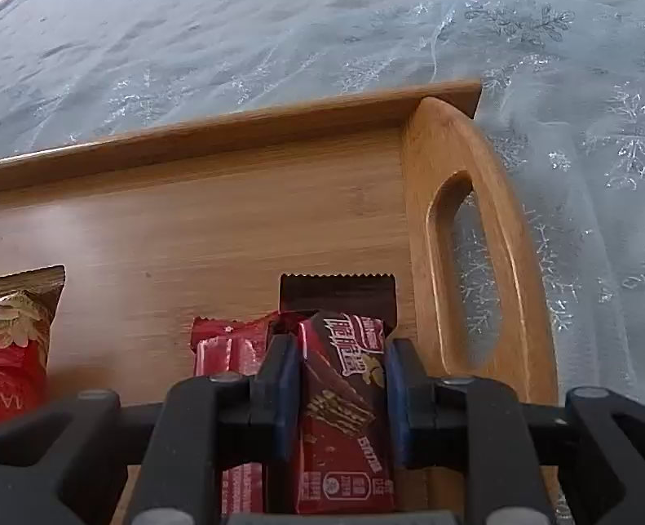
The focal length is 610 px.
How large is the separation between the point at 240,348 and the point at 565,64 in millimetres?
212

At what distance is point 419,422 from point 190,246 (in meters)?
0.178

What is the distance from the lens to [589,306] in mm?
181

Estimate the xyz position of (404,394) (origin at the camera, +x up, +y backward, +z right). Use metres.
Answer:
(-0.022, -0.101, 0.014)

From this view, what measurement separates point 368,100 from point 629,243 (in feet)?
0.471

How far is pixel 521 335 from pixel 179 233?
0.162 meters

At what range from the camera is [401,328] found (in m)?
0.197

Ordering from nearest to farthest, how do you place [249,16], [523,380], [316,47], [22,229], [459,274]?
[523,380], [459,274], [22,229], [316,47], [249,16]

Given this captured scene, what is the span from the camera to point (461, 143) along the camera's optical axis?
22.2 centimetres

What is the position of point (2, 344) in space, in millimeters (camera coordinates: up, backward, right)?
(-29, -179, -105)

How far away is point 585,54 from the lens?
0.884 ft

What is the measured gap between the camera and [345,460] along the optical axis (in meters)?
0.148

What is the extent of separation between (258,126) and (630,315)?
0.194 meters

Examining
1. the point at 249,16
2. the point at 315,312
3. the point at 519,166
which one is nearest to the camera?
the point at 315,312

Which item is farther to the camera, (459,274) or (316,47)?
(316,47)

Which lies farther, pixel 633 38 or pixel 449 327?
pixel 633 38

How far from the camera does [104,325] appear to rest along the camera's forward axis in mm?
229

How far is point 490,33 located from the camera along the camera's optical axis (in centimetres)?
30.4

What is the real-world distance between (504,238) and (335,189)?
103 mm

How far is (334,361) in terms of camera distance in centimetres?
15.6

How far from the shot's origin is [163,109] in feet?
1.223

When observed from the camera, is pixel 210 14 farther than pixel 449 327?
Yes

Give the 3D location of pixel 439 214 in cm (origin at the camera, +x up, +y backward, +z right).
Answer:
(1.8, -22.4, 4.4)
